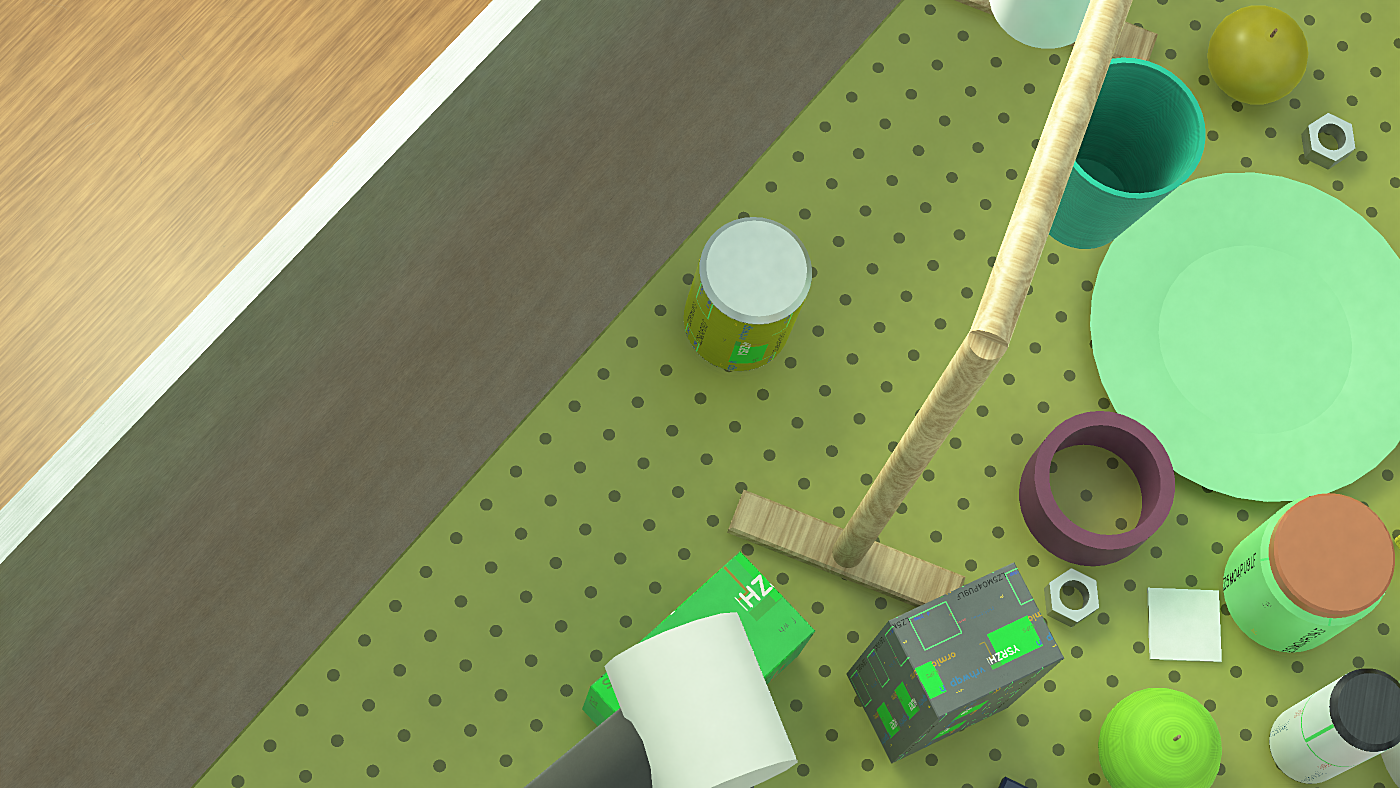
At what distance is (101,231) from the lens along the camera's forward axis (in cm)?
284.1

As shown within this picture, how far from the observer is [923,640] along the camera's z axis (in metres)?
1.695

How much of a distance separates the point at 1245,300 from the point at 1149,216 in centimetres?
9.0

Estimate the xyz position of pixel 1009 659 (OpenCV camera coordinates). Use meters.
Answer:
(0.188, 0.161, 1.697)

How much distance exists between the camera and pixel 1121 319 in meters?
1.937

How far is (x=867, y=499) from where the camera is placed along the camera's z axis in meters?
1.729

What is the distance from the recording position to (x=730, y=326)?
5.974 feet

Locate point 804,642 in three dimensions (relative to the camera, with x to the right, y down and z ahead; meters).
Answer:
(0.067, 0.159, 1.787)

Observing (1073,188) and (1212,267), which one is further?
(1212,267)

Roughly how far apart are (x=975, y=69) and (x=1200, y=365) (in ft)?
0.872

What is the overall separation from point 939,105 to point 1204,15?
21.3cm

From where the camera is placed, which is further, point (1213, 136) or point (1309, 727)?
point (1213, 136)

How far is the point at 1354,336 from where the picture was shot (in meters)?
1.959

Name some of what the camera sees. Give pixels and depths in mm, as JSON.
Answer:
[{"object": "cup", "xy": [1129, 153], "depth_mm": 1609}, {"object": "can", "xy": [747, 293], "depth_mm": 1808}]

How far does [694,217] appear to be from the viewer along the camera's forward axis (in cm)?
257.7

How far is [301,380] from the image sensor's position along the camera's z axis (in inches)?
68.65

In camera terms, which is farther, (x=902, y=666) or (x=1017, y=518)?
(x=1017, y=518)

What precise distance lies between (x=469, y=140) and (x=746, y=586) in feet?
1.110
